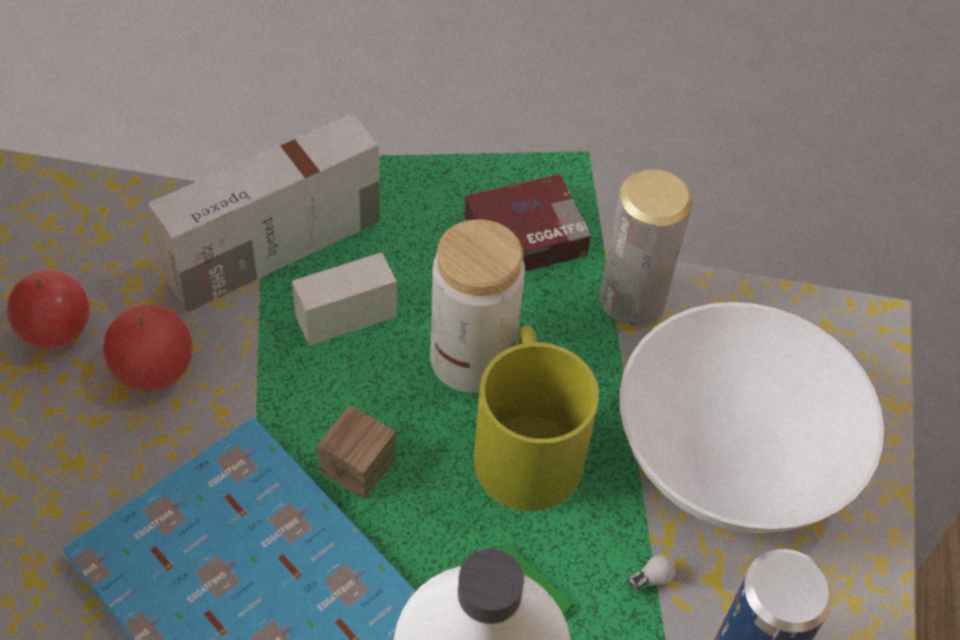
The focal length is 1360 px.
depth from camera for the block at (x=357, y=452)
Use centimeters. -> 95.5 cm
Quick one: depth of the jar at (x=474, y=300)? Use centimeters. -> 93.6 cm
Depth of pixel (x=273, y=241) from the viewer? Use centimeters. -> 106.3 cm
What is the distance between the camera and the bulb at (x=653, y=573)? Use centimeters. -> 93.7 cm
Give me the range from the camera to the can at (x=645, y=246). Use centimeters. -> 99.2 cm
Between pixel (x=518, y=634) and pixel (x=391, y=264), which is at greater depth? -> pixel (x=391, y=264)
